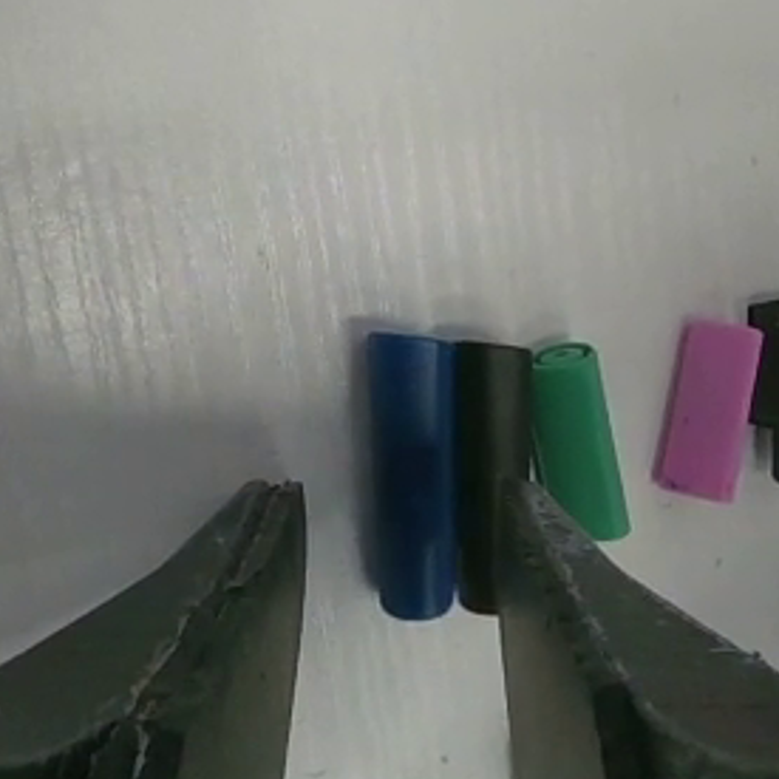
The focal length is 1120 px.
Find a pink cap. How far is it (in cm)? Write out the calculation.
Pixel: (718, 364)
Opposite edges: (694, 494), (728, 324)
Span in the image = sqrt((728 - 694)**2 + (494 - 324)**2) = 173 px
True span ~ 2.9 cm
Depth = focal length * true span / span in the image = 1120 * 2.9 / 173 = 18.8 cm
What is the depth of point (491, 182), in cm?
16.5
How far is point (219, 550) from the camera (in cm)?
11.2
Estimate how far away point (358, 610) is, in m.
0.164
